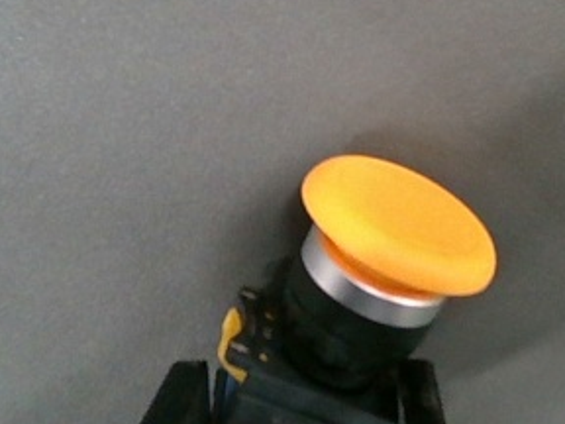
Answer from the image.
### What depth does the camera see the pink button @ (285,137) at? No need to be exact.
Pink button not visible.

### Locate a yellow button and estimate the distance from the camera (mm).
(379,262), 135 mm

